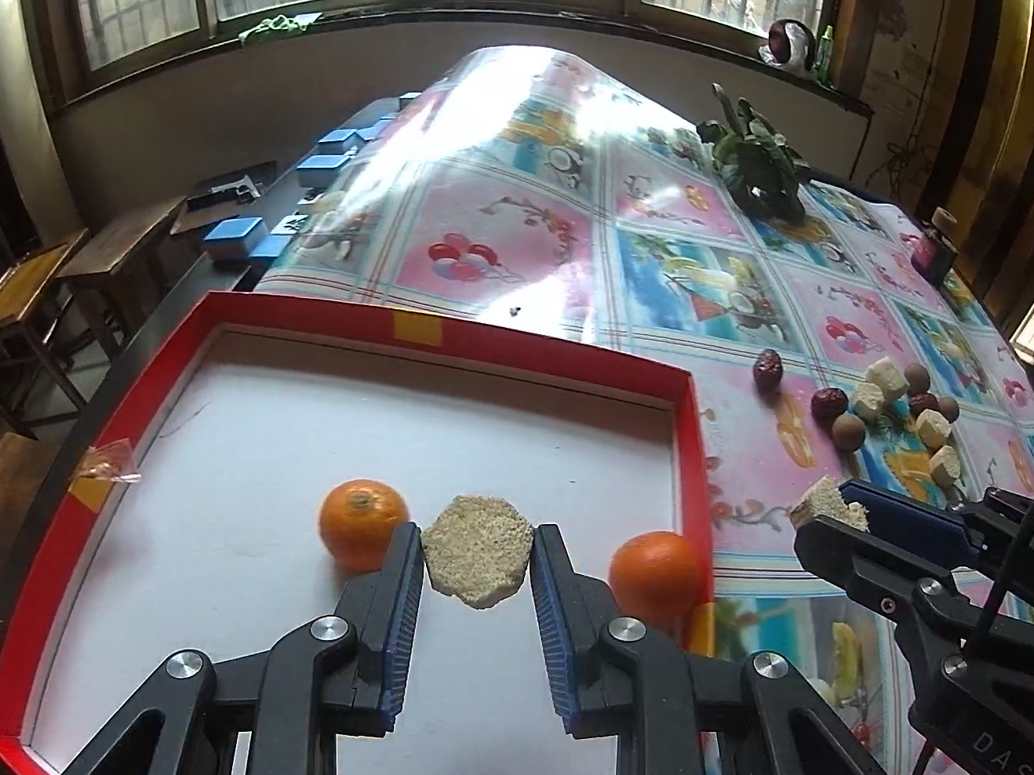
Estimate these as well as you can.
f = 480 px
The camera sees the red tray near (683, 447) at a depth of 20.9 centimeters.
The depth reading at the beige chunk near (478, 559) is 10.9 centimeters.
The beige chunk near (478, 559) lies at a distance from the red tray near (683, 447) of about 14.1 centimeters.
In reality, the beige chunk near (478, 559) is 2.6 centimeters wide.
